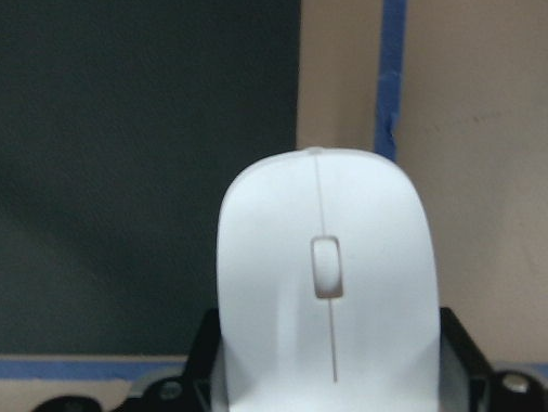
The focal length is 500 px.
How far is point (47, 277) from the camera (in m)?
0.214
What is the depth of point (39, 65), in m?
0.196
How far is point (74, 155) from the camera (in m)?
0.203
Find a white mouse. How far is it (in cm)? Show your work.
Location: (329, 311)
Edges: (218, 280), (435, 280)
Size in pixels = 435 - 218 = 217 px
True size ≈ 5.7 cm
Depth = focal length × true size / size in pixels = 500 × 5.7 / 217 = 13.1 cm
